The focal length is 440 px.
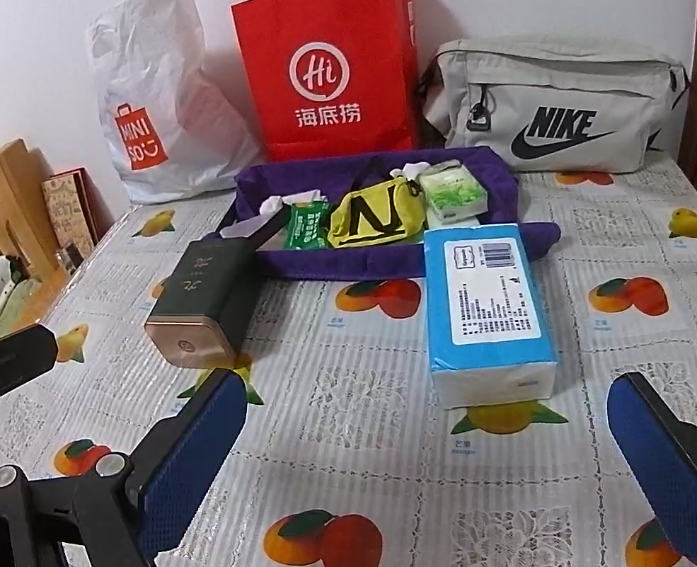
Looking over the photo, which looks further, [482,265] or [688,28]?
[688,28]

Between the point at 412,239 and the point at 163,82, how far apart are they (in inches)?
15.69

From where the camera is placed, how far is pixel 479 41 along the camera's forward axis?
48.3 cm

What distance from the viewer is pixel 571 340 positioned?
0.339 meters

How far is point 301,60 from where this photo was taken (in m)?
0.529

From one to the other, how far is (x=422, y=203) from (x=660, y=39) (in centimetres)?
50.8

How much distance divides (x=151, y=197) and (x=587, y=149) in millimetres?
668

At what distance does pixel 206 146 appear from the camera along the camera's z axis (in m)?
0.590

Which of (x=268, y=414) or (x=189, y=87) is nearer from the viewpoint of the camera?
(x=268, y=414)

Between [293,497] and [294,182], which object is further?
[294,182]

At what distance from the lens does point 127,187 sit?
2.214 ft

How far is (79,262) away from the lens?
82.8cm

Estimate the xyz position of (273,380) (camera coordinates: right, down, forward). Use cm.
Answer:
(-6.8, 8.6, 37.8)

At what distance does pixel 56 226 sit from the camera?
935mm

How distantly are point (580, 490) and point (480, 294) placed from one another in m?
0.167

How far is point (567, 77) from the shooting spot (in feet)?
1.523

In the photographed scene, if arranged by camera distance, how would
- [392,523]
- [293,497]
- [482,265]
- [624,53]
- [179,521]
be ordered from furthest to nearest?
1. [624,53]
2. [482,265]
3. [293,497]
4. [392,523]
5. [179,521]

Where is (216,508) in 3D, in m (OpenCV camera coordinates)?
(-0.108, 0.171, 0.293)

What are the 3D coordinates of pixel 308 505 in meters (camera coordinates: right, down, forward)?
(-0.034, 0.159, 0.286)

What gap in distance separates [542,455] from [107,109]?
69.8 cm

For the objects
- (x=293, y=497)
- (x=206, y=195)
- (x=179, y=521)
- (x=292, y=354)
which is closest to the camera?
(x=179, y=521)

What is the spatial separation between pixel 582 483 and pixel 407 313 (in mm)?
220

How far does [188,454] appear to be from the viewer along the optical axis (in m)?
0.087
